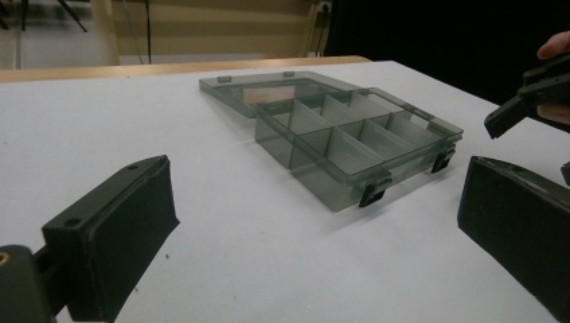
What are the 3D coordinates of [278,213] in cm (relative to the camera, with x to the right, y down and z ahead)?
(-0.4, 4.2, 23.2)

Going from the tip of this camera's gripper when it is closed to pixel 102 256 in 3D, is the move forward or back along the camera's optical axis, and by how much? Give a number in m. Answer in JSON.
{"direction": "back", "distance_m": 0.055}

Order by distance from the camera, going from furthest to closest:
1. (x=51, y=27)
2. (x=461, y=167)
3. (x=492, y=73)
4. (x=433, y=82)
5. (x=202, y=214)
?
1. (x=51, y=27)
2. (x=492, y=73)
3. (x=433, y=82)
4. (x=461, y=167)
5. (x=202, y=214)

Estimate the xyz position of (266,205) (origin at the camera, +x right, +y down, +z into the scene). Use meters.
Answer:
(-0.013, 0.036, 0.236)

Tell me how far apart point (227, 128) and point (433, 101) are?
1.236 feet

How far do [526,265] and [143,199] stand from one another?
0.099 metres

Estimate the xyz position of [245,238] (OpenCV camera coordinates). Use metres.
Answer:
(-0.027, 0.055, 0.206)

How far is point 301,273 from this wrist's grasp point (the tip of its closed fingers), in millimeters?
102

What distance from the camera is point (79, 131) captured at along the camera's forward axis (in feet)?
0.908

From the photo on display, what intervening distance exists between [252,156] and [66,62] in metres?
2.340

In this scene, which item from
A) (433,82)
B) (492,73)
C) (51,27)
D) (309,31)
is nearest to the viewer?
(433,82)

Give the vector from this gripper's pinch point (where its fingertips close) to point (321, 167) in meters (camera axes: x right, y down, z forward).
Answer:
(0.020, -0.001, 0.117)

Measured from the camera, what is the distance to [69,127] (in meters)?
0.279

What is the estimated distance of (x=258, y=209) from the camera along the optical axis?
9.08 inches

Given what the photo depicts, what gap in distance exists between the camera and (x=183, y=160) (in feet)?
0.871

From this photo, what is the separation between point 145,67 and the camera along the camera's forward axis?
482mm

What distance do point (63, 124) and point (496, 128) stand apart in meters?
0.416

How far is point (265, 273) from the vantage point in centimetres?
18.5

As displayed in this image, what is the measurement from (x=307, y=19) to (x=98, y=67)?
154.6 cm

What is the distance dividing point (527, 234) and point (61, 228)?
0.345 ft

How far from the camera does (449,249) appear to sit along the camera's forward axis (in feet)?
0.757

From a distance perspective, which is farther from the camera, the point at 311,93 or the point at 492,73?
the point at 492,73

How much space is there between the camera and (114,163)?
0.810 ft

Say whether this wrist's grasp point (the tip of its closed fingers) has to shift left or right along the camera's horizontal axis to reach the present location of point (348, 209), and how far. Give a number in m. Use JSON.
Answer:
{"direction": "right", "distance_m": 0.045}

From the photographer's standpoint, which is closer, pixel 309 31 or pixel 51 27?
pixel 309 31

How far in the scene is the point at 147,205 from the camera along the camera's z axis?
0.242 ft

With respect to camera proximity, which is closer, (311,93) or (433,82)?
(311,93)
